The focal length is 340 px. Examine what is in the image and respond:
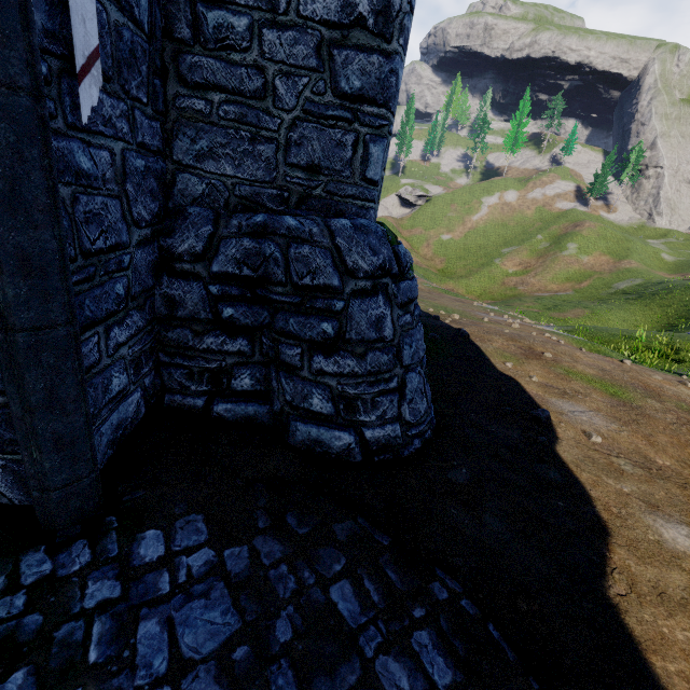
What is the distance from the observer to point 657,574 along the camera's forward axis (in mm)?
3457

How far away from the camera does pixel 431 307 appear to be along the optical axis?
49.4ft

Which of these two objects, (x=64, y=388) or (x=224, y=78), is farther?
(x=224, y=78)

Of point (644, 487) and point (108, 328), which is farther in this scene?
point (644, 487)

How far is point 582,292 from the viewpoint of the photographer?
46.2 m

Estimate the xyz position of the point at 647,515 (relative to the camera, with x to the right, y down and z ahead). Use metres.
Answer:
(3.71, 2.10, 4.23)

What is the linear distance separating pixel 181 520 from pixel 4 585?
1.19 meters

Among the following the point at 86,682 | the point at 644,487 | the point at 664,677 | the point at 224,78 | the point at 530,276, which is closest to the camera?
the point at 86,682

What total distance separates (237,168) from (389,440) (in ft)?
12.7

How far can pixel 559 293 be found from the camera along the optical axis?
46969 millimetres

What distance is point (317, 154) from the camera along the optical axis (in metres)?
4.25

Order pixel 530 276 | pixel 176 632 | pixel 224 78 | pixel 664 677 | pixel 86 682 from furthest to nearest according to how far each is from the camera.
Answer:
pixel 530 276, pixel 224 78, pixel 664 677, pixel 176 632, pixel 86 682

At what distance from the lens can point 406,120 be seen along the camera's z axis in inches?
2970

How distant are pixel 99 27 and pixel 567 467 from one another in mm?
6920

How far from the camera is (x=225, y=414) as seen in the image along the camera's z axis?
4559 millimetres

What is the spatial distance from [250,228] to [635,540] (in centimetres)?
568

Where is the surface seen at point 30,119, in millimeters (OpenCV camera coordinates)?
(-1736, -1247, 1905)

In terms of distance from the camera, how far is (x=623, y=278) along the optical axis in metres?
46.5

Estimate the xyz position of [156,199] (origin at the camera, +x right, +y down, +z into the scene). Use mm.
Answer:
(-2205, -1699, 4043)

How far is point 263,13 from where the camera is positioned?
3.70m

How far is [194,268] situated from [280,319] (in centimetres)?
125

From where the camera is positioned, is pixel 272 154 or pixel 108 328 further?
pixel 272 154

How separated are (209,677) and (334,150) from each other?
5.03 meters
